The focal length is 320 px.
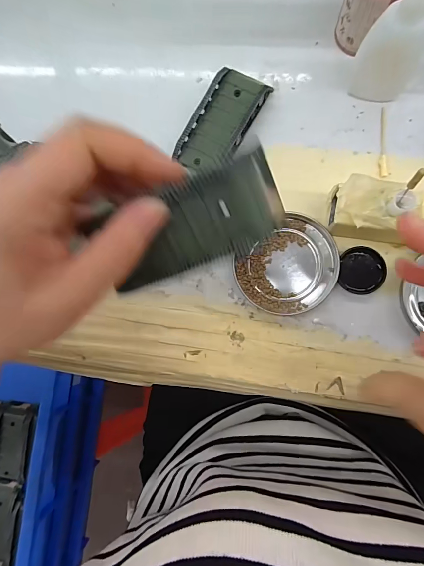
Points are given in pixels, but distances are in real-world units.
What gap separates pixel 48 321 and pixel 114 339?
0.124 metres

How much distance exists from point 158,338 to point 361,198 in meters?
0.184

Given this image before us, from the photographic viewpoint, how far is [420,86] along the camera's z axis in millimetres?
263

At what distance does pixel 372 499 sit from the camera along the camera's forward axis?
222mm

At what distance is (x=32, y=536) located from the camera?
1.225 feet

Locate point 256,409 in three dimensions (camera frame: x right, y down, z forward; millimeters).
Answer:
(53, 151, 389)

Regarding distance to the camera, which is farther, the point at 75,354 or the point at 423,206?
the point at 75,354

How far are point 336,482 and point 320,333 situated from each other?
0.367 feet

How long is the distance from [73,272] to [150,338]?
5.38 inches

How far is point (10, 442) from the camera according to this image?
0.441 m

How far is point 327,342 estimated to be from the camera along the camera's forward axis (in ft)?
0.819

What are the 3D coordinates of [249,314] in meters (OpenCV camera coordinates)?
(0.030, 0.025, 0.259)

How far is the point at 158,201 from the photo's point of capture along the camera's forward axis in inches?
5.73

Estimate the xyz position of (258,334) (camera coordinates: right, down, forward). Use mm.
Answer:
(37, 40, 256)

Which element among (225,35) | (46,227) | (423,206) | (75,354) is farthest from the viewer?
(225,35)

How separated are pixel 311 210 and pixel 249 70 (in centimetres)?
14.1

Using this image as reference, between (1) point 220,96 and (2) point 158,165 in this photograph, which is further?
(1) point 220,96

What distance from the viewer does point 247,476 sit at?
0.811ft

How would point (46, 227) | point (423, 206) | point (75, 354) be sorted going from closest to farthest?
point (46, 227) < point (423, 206) < point (75, 354)

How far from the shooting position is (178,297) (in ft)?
0.883

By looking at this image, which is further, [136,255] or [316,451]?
[316,451]

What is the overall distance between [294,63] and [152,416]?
0.466m

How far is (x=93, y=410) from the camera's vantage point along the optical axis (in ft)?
1.667
